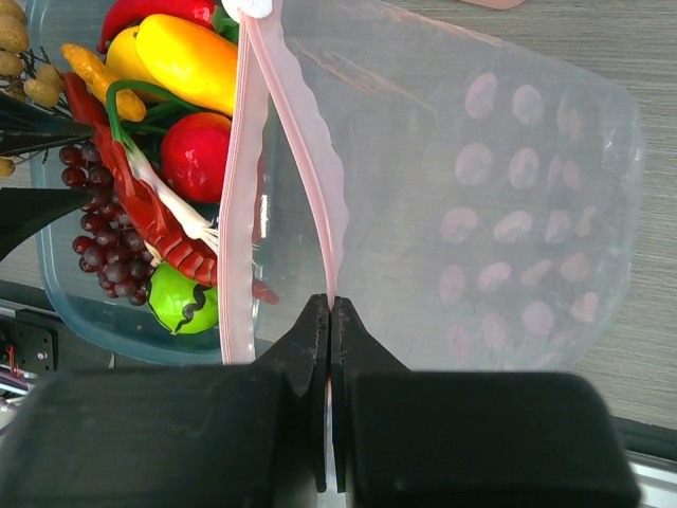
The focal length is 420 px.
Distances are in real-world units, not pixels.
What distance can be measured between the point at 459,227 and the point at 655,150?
16.4cm

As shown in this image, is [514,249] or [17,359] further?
[17,359]

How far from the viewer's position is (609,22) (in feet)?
1.055

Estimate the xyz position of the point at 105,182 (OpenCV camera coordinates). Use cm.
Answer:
(-23.0, -6.9, 40.2)

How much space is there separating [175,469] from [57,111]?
1.469 ft

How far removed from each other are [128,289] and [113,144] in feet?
0.571

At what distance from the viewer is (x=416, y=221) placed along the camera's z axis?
381 millimetres

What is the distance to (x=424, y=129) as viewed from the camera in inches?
14.45

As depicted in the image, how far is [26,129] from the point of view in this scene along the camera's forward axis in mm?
291

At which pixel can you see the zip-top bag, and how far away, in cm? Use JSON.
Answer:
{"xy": [508, 212], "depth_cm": 36.5}

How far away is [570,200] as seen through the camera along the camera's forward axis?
35.2 cm

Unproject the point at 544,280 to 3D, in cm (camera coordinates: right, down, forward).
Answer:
(18.3, 2.5, 37.0)

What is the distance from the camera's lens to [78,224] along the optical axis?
1.422 ft

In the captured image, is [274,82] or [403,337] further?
[403,337]

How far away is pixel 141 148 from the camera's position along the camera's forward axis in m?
0.355

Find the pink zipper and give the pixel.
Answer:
[309, 159]

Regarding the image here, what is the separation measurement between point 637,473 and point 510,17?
0.427 metres

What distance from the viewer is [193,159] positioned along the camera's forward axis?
0.327 metres
